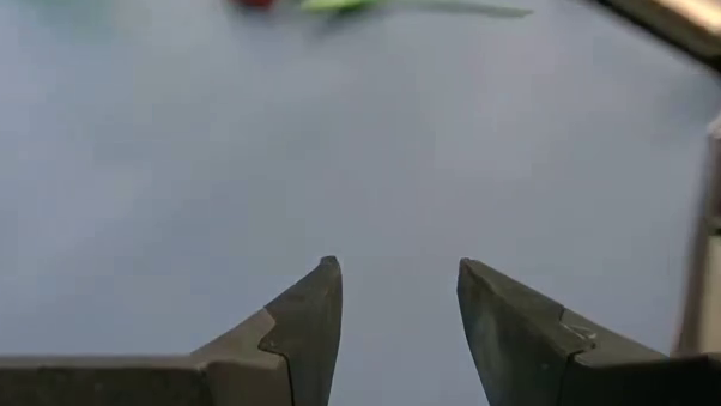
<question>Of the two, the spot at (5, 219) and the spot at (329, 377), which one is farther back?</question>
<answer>spot at (5, 219)</answer>
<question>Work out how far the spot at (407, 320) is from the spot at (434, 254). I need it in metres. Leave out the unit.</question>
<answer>0.052</answer>
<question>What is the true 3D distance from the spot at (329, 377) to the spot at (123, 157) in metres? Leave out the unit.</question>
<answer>0.234</answer>
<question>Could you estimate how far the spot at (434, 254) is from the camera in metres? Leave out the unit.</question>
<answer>0.275</answer>
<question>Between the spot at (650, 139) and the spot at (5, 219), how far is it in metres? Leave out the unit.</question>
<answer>0.535</answer>
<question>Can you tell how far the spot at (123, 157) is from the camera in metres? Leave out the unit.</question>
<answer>0.256</answer>
